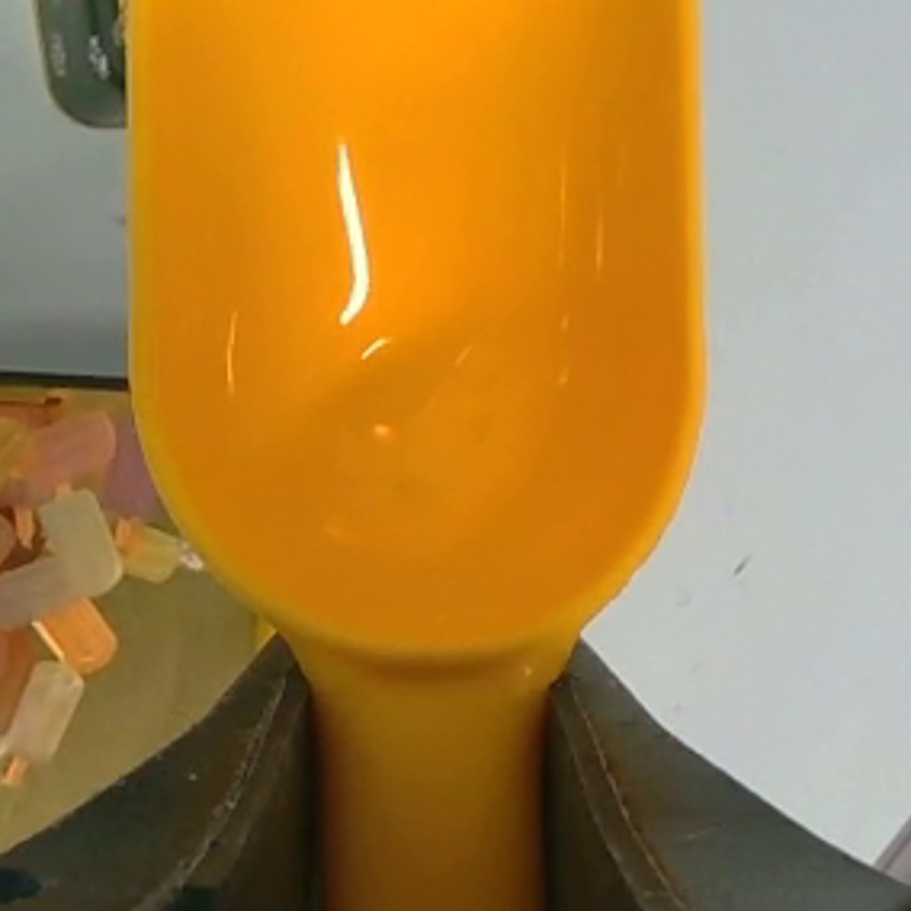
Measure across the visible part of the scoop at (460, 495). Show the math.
Actual size ≈ 4.7 cm
Edge pixels: (169, 499), (679, 493)
Size in pixels = √((679 − 169)² + (499 − 493)²) = 510 px
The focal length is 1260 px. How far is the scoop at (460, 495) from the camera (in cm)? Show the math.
Depth = focal length × actual size ÷ size in pixels = 1260 × 4.7 ÷ 510 = 11.6 cm
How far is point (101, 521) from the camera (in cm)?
33.8
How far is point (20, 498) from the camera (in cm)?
32.0
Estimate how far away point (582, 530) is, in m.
0.12
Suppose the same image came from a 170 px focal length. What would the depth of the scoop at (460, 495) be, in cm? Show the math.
Depth = focal length × actual size ÷ size in pixels = 170 × 4.7 ÷ 510 = 1.6 cm
